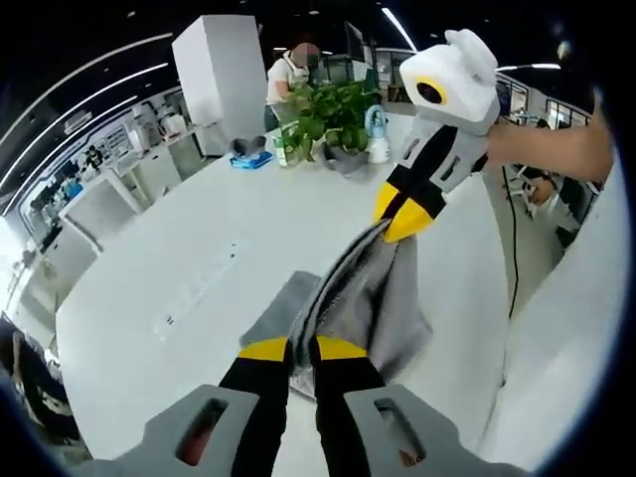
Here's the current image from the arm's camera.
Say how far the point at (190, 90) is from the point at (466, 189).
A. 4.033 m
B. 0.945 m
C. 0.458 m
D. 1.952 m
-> A
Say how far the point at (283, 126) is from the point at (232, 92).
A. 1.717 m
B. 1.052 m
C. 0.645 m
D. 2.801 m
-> D
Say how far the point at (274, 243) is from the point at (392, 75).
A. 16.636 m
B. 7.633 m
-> B
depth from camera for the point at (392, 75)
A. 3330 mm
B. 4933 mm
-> B
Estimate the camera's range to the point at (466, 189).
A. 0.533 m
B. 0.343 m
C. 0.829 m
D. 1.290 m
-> A
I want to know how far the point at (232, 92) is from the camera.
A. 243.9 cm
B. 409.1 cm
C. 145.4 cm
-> A
